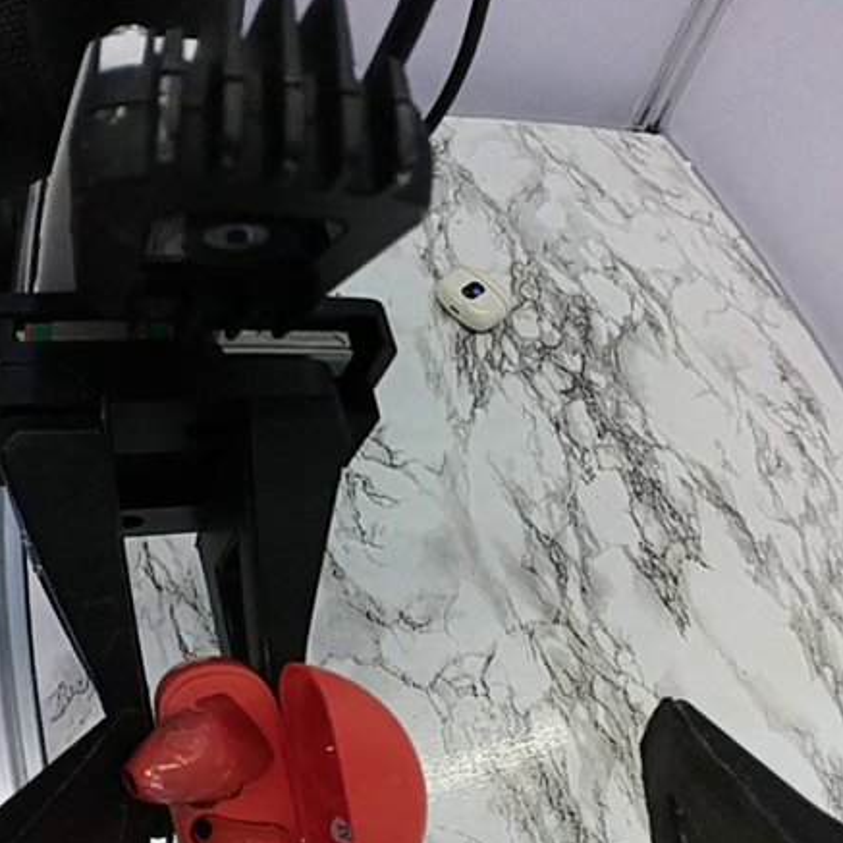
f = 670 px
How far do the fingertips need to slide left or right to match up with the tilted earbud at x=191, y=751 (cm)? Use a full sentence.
The left/right displacement of the tilted earbud at x=191, y=751 relative to the tool tip is 3.1 cm to the left.
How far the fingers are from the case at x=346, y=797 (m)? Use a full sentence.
The separation between the fingertips and the case at x=346, y=797 measures 0.012 m.
